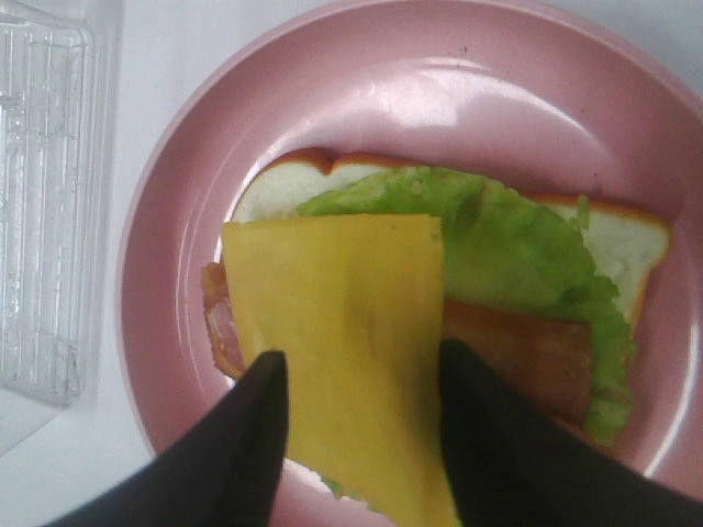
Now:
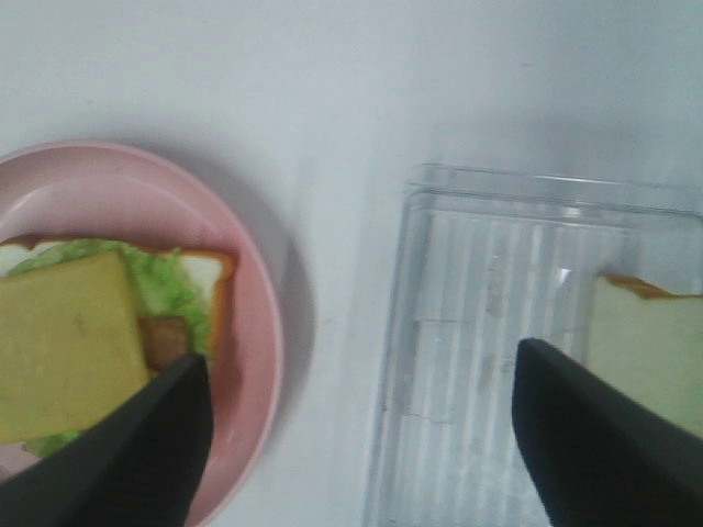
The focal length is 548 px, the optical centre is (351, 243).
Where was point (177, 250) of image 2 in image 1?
[584, 203]
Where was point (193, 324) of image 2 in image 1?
[604, 337]
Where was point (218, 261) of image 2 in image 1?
[659, 230]
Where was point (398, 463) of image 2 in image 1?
out of view
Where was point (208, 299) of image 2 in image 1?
[634, 293]
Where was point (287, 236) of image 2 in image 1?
out of view
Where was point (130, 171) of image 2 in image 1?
[500, 52]
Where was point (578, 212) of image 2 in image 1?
out of view
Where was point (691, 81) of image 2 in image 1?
out of view
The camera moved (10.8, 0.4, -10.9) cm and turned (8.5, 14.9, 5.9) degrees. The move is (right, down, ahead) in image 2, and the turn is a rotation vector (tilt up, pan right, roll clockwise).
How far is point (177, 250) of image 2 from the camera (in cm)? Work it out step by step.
Same point in image 1: (584, 203)
Lens distortion: small
Without the rotation = (584, 203) rotated by (-8.5, -14.9, -5.9) degrees = (428, 270)
Shift in x = 428 - 177 = 251 px
Pixels from centre = 428 - 351 = 77 px
Depth = (focal length × move right - pixels from centre × move ahead) / shift = (548 × 10.8 - 77 × (-10.9)) / 251 = (5918.4 - (-839.3)) / 251 = 6757.7 / 251 = 26.9 cm
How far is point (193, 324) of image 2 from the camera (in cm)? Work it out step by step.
Same point in image 1: (604, 337)
Lens distortion: small
Without the rotation = (604, 337) rotated by (-8.5, -14.9, -5.9) degrees = (463, 394)
Shift in x = 463 - 193 = 270 px
Pixels from centre = 463 - 351 = 112 px
Depth = (focal length × move right - pixels from centre × move ahead) / shift = (548 × 10.8 - 112 × (-10.9)) / 270 = (5918.4 - (-1220.8)) / 270 = 7139.2 / 270 = 26.4 cm
